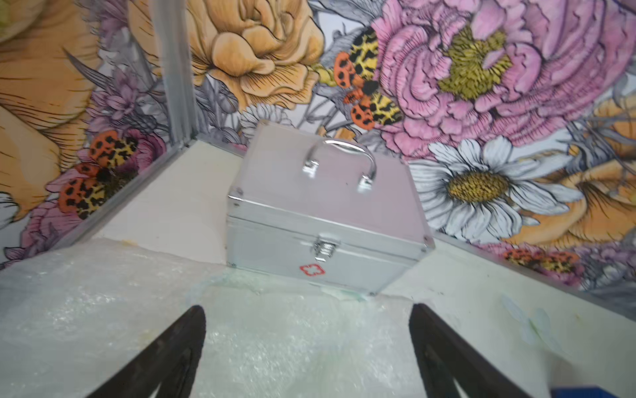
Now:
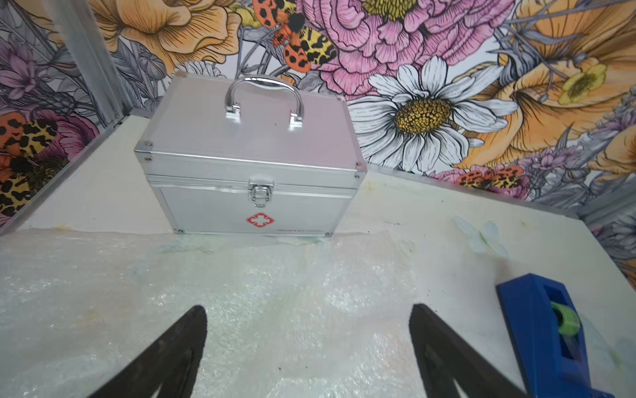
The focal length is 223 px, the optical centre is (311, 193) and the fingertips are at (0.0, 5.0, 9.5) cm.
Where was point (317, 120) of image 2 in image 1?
[387, 186]
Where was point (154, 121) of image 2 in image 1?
[243, 168]
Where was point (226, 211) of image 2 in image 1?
[285, 257]
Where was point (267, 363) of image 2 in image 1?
out of view
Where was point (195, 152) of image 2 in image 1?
[278, 205]
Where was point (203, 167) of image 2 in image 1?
[282, 219]
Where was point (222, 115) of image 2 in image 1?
[299, 169]
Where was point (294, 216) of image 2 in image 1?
[347, 273]
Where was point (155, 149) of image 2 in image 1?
[244, 197]
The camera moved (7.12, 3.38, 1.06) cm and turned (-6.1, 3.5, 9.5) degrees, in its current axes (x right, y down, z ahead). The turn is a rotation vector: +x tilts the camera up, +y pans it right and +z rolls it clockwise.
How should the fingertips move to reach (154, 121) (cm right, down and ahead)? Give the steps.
In image 1: (243, 168)
Lens distortion: small
Corrected for the turn = (243, 168) rotated by (6.1, -3.5, -9.5) degrees = (221, 156)
Shift in x = 221 − 154 = 67 px
Pixels from centre = 221 − 311 = -90 px
Depth = (focal length × move right − pixels from centre × move ahead) ÷ shift = (223 × 7.12 − (-90) × 1.06) ÷ 67 = (1587.76 − (-95.4)) ÷ 67 = 1683.16 ÷ 67 = 25.1 cm
Right of the camera ≈ -17.7 cm
Down from the camera ≈ -7.6 cm
From the fingertips = (right, down, depth) − fingertips = (-17.7, -7.6, 25.1) − (0.0, 5.0, 9.5) = (-17.7, -12.6, 15.6) cm
Is that point where the fingertips would close? no
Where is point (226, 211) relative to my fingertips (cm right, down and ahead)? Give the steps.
In image 1: (285, 257)
Lens distortion: small
Corrected for the turn = (285, 257) rotated by (6.1, -3.5, -9.5) degrees = (281, 237)
Shift in x = 281 − 226 = 55 px
Pixels from centre = 281 − 311 = -30 px
Depth = (focal length × move right − pixels from centre × move ahead) ÷ shift = (223 × 7.12 − (-30) × 1.06) ÷ 55 = (1587.76 − (-31.8)) ÷ 55 = 1619.56 ÷ 55 = 29.4 cm
Right of the camera ≈ -11.3 cm
Down from the camera ≈ 2.2 cm
From the fingertips = (right, down, depth) − fingertips = (-11.3, 2.2, 29.4) − (0.0, 5.0, 9.5) = (-11.3, -2.8, 19.9) cm
Is that point where the fingertips would close? no
